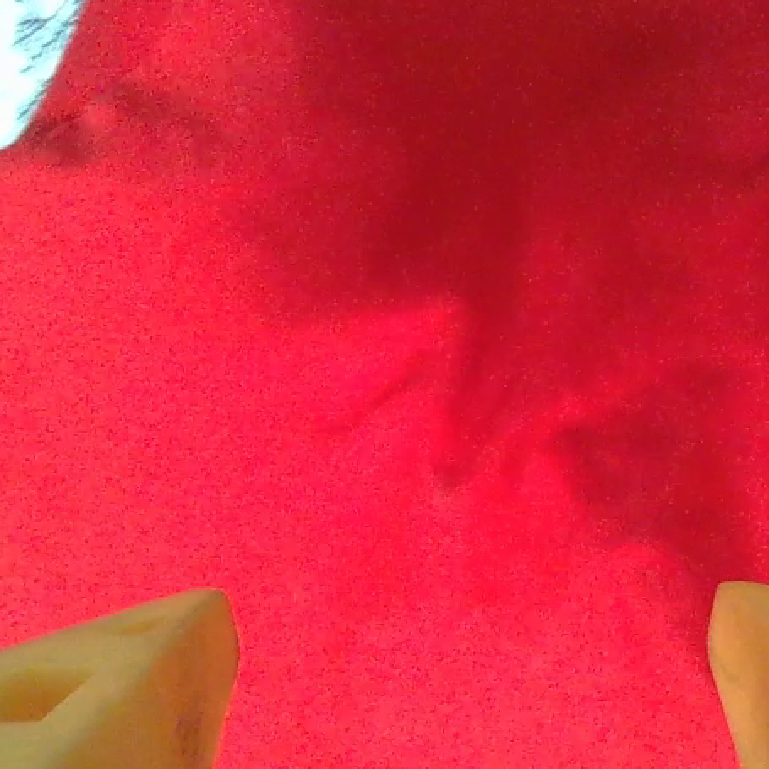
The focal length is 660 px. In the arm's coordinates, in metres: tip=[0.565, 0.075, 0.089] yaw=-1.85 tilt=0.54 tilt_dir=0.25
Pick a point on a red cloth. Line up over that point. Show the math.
Red cloth: pixel (462, 315)
Where the gripper would land: (548, 523)
Error right in the image ≈ -0.018 m
Error up in the image ≈ 0.048 m
Image right, in the arm's axes = (cos(yaw), sin(yaw)) = (cos(-1.85), sin(-1.85)) = (-0.276, -0.961)
Image up, in the arm's axes = (-sin(yaw), cos(yaw)) = (0.961, -0.276)
Move = error right × image right + error up × image up = -0.018 × (-0.276, -0.961) + 0.048 × (0.961, -0.276) = (0.051, 0.004) m
New position = tip + move = (0.565, 0.075) + (0.051, 0.004) = (0.616, 0.079) m
Distance to move = √(0.051² + 0.004²) = 0.051 m
Lined up to begin with (within 0.02 m)? 0.051 ≥ 0.02, so no
